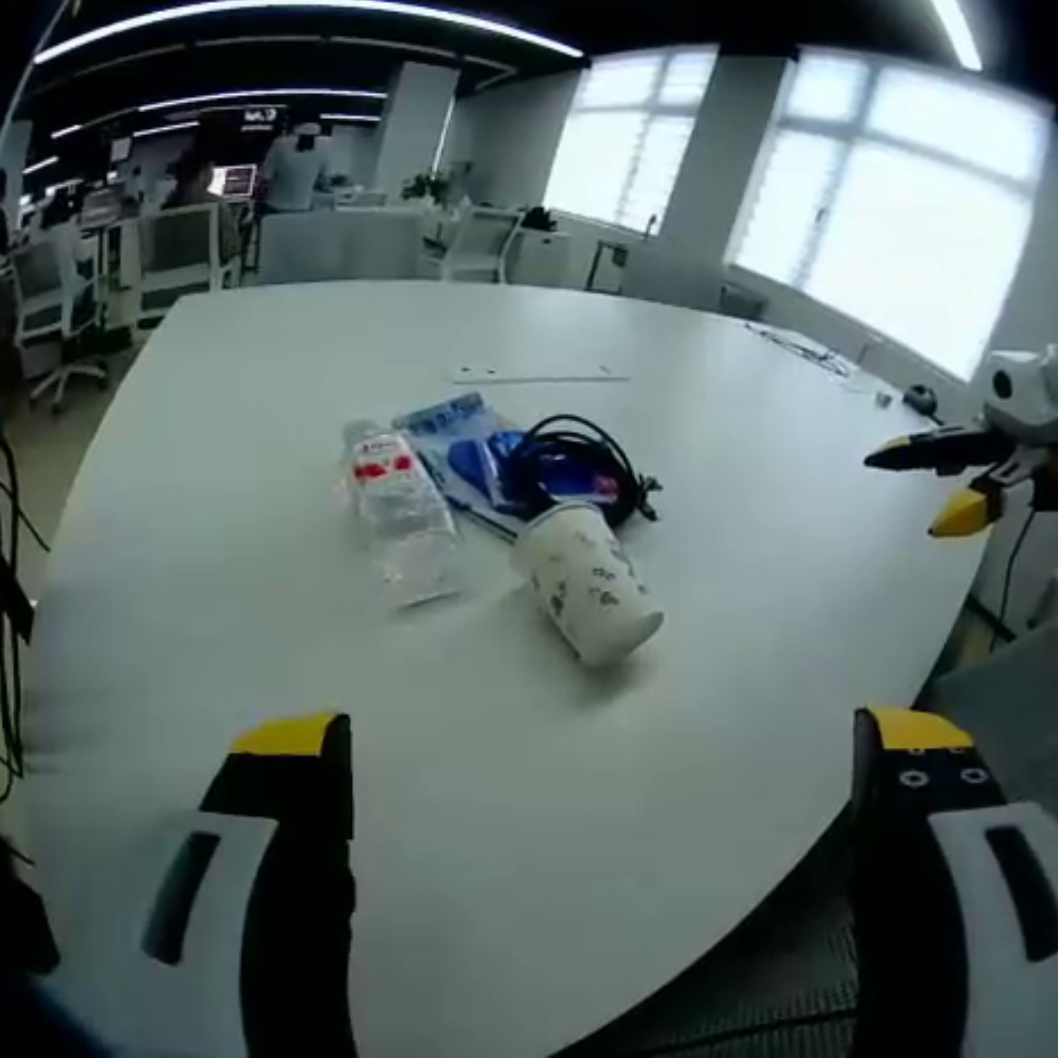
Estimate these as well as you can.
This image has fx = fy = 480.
Would a person facing the camera see the paper cup to the right of the bottle at pixel (403, 517)?
[A] yes [B] no

B

Between the paper cup and the bottle at pixel (403, 517), which would max() with key set to pixel x return, the bottle at pixel (403, 517) or the paper cup?
[A] the bottle [B] the paper cup

B

